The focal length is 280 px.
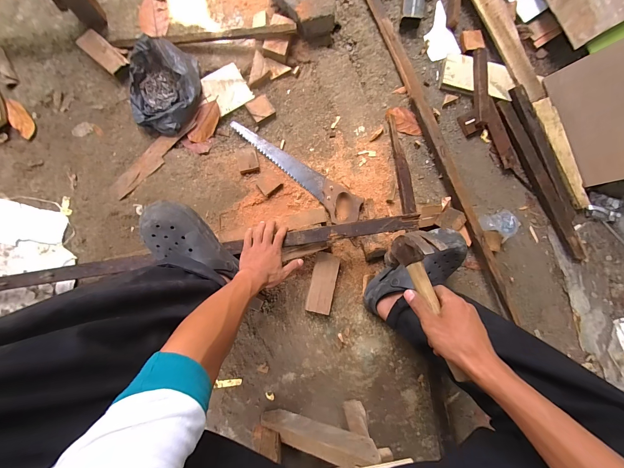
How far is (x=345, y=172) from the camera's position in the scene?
74.3cm

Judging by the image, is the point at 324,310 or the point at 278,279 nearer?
the point at 278,279

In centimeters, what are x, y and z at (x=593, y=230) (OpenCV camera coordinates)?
(80.0, -0.9, 77.9)

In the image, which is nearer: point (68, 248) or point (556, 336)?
point (68, 248)

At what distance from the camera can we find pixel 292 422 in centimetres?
61.7

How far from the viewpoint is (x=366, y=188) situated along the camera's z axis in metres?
0.740

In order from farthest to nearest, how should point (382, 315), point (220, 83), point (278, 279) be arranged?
point (220, 83) > point (382, 315) > point (278, 279)

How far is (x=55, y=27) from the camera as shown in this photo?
2.327 feet

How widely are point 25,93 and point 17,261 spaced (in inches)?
16.45

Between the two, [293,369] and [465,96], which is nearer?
[293,369]

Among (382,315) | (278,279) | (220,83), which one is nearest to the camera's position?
(278,279)

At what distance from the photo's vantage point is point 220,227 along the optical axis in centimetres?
71.7

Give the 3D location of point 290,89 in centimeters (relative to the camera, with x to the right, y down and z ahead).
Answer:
(-5.8, -39.9, 76.2)

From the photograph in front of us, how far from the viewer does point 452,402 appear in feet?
2.338

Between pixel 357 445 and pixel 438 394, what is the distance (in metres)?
0.300

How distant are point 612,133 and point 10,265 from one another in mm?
1576

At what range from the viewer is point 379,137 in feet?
2.480

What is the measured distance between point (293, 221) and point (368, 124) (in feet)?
1.137

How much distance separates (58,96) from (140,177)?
29.1cm

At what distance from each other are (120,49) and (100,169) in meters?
0.314

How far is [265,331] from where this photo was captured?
698 mm

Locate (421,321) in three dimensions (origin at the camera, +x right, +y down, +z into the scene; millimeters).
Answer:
(152, 121, 382)

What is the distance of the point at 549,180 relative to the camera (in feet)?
2.452
